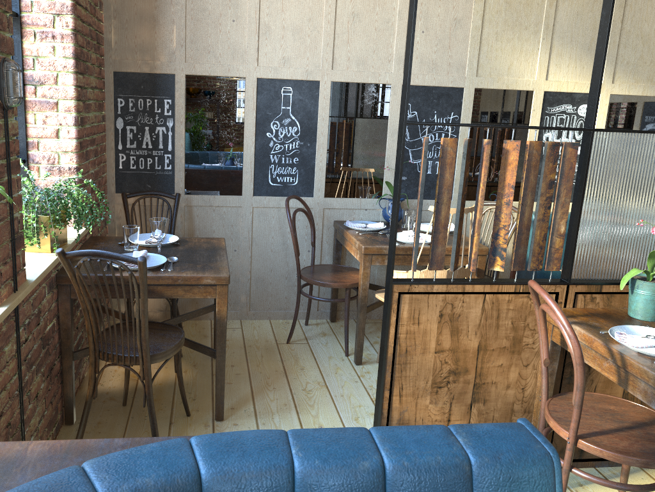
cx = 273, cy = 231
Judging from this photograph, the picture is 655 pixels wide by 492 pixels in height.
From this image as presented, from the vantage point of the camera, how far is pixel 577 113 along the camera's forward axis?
3930 millimetres

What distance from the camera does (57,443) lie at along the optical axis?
1116 millimetres

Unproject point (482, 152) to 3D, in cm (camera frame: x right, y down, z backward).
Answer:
(78, -30, -210)

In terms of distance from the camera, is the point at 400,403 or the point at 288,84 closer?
the point at 400,403

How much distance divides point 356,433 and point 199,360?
7.50 ft

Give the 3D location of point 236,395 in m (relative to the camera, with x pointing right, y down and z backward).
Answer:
(-0.19, 0.85, -2.91)

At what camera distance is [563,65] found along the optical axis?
12.6 feet

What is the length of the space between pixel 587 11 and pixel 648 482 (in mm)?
2951

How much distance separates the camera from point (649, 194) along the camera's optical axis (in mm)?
2214

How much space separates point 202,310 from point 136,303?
1.01 metres

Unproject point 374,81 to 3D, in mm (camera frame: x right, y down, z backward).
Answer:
(659, -985, -3711)

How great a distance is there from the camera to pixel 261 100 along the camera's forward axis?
3662mm

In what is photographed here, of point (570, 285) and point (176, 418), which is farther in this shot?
point (176, 418)

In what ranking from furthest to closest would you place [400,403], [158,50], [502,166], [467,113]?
[467,113] > [158,50] > [400,403] > [502,166]

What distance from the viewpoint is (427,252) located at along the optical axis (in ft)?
10.5

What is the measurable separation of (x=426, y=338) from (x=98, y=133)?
222cm

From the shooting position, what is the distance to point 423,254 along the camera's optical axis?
3.20 m

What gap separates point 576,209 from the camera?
2175 millimetres

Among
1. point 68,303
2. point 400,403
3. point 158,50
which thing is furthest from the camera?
point 158,50

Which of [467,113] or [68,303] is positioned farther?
[467,113]

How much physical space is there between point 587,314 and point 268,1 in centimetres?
255

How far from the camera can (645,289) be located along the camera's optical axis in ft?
6.88

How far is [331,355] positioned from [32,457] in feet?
8.27
